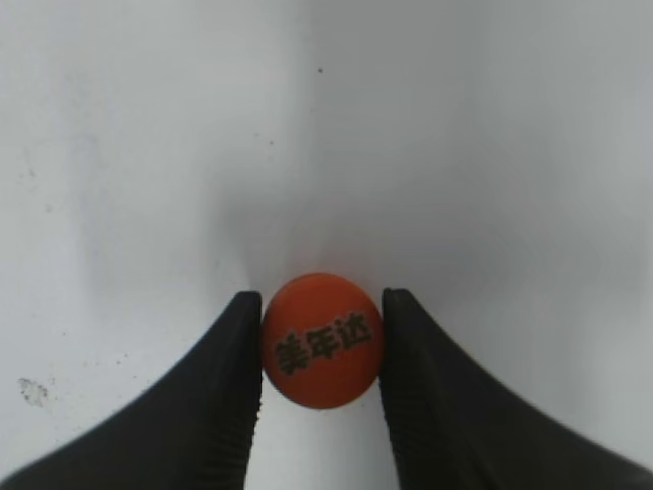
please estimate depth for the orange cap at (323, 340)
~111 millimetres
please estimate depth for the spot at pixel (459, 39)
~115 millimetres
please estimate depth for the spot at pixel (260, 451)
~138 millimetres
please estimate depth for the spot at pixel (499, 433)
~66 millimetres
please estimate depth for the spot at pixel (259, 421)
~136 millimetres
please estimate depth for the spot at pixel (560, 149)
~119 millimetres
